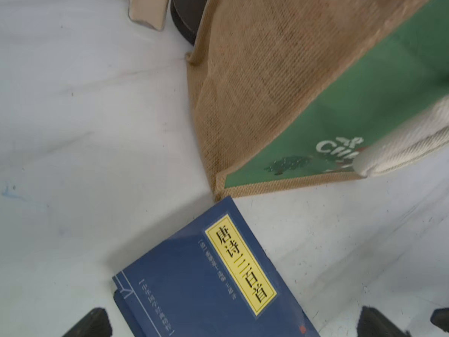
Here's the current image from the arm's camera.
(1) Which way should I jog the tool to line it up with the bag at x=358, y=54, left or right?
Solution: Right.
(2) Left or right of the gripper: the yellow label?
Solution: Right.
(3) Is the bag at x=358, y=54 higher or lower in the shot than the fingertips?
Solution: Higher.
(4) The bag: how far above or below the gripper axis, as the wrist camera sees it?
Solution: Up 8.1 cm.
